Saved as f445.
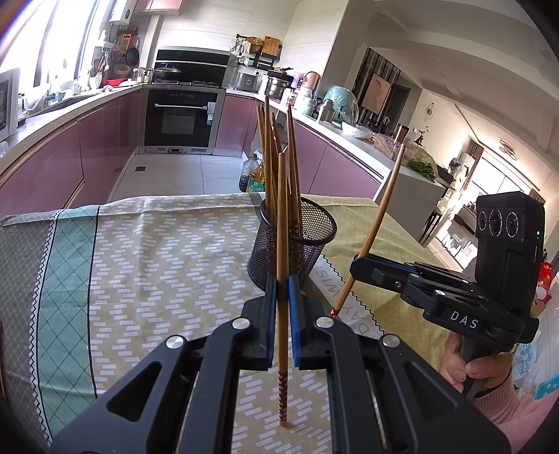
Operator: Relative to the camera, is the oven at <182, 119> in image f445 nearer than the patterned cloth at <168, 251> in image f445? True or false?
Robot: False
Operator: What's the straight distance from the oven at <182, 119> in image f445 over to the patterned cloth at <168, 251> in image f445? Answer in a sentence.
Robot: The straight-line distance between the oven at <182, 119> in image f445 and the patterned cloth at <168, 251> in image f445 is 2.202 m.
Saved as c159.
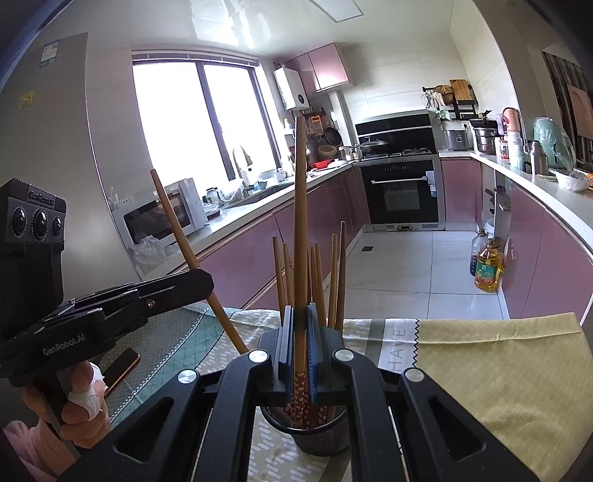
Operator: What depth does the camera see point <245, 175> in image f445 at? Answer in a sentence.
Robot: Measured from the camera, point <245, 175> in image f445 is 1.794 m away.
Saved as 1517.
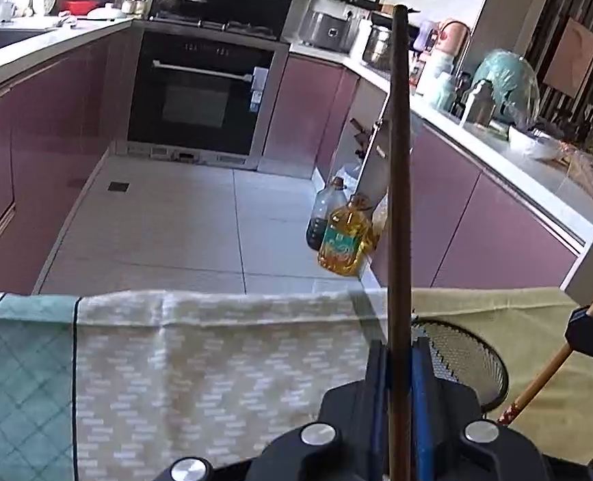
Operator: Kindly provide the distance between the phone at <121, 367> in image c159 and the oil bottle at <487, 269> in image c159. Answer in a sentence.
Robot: In the real scene, the phone at <121, 367> in image c159 and the oil bottle at <487, 269> in image c159 are separated by 1.762 m, point to point.
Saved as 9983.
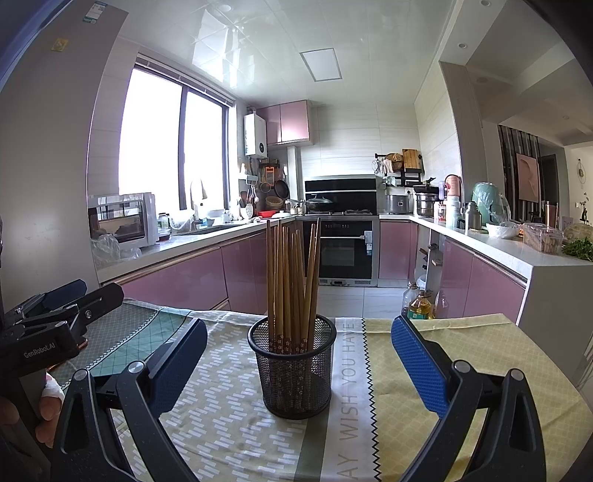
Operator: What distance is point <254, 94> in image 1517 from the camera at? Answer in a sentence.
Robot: The photo places point <254, 94> in image 1517 at a depth of 2.283 m.
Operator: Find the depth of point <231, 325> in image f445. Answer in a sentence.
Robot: Looking through the camera, point <231, 325> in image f445 is about 0.077 m away.
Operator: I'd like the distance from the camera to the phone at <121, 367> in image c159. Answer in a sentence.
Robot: The distance between the lens and the phone at <121, 367> in image c159 is 0.353 m.
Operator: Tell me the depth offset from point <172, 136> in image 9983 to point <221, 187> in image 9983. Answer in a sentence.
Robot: The depth gap between point <172, 136> in image 9983 and the farther point <221, 187> in image 9983 is 0.803 m.
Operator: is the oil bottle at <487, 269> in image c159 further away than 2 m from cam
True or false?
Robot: False
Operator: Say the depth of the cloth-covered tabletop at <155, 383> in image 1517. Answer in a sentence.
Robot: The cloth-covered tabletop at <155, 383> in image 1517 has a depth from the camera of 0.305 m.
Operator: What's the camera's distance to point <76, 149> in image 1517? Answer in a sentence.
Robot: The photo places point <76, 149> in image 1517 at a depth of 1.592 m.
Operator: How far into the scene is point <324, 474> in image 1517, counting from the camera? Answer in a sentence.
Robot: Point <324, 474> in image 1517 appears at a camera distance of 0.075 m.
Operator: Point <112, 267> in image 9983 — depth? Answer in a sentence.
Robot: The camera is separated from point <112, 267> in image 9983 by 0.572 m.
